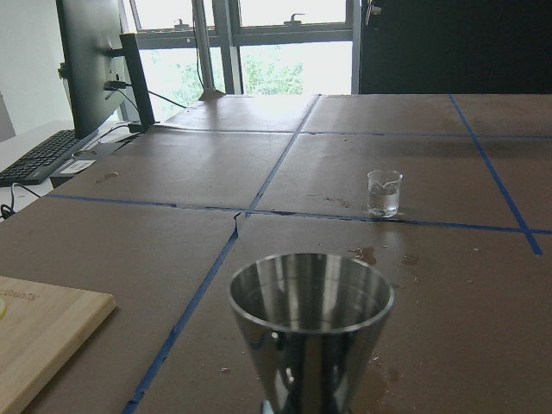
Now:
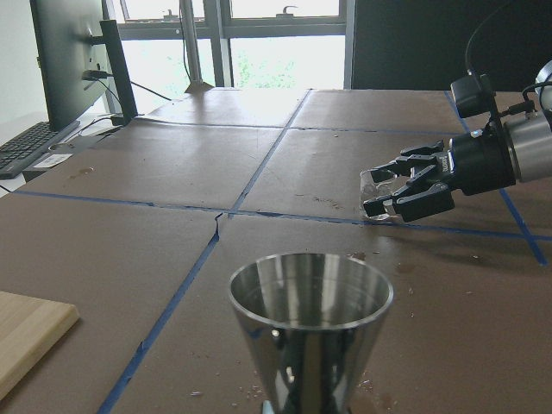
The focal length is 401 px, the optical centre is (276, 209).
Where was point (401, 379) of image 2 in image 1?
[407, 356]
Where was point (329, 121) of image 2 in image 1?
[338, 125]
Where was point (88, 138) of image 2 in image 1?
[109, 145]
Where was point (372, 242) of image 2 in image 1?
[379, 237]
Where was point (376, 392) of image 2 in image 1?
[384, 367]
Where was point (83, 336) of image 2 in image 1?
[120, 322]
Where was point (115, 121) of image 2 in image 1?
[132, 128]
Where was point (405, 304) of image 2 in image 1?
[411, 292]
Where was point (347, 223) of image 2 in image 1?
[356, 220]
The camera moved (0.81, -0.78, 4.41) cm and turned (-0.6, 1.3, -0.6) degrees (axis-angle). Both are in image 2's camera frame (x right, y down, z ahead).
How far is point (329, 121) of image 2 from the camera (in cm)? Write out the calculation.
Match in image 1: (338, 125)
Lens distortion: small
Corrected for the turn = (338, 125) rotated by (0.6, -1.3, 0.6) degrees = (330, 121)
Disparity in x = 330 - 329 = 1 px, too small to triangulate
Depth ≈ 97.6 cm
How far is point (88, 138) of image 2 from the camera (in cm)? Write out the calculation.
Match in image 1: (109, 145)
Lens distortion: small
Corrected for the turn = (109, 145) rotated by (0.6, -1.3, 0.6) degrees = (99, 138)
Disparity in x = 99 - 88 = 11 px
Pixels from centre = 99 - 276 = -177 px
Depth = (focal length * move right - pixels from centre * move ahead) / disparity = (401 * 0.81 - (-177) * 4.41) / 11 = (324.81 - (-780.57)) / 11 = 1105.38 / 11 = 100.5 cm
